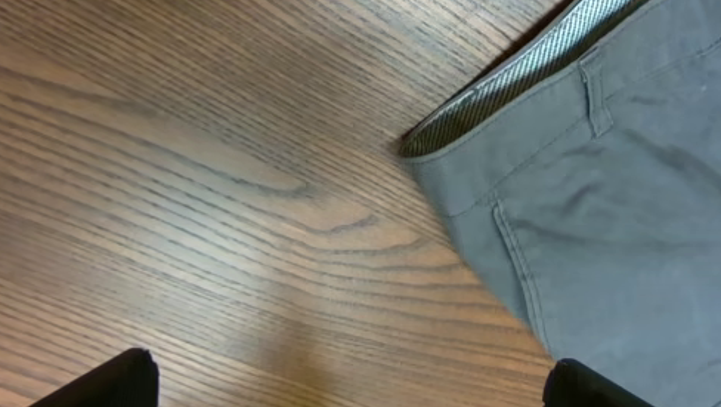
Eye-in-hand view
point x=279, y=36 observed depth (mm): 210
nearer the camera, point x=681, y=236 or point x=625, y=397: point x=625, y=397
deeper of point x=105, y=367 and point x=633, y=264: point x=633, y=264
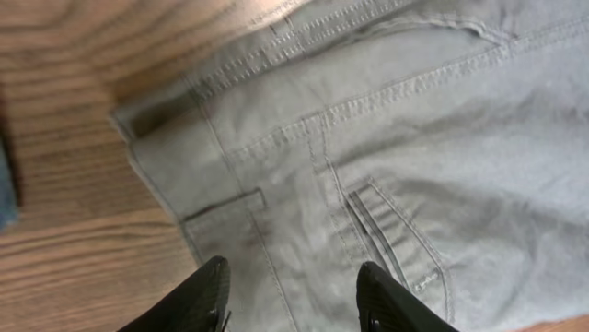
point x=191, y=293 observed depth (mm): 68
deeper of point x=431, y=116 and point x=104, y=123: point x=431, y=116
